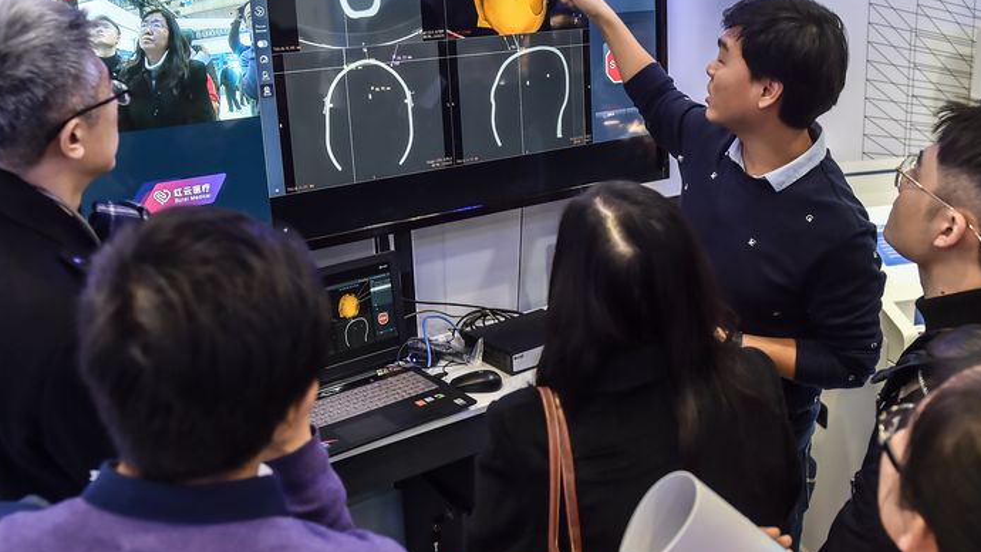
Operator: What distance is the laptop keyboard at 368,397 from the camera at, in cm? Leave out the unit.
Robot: 249.3
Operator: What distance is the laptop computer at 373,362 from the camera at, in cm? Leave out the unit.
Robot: 259.9
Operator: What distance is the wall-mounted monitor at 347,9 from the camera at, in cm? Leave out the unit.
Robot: 252.3
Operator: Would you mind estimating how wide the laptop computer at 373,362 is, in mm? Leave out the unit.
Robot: 377
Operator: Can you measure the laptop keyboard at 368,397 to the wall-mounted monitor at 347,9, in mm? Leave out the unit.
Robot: 807
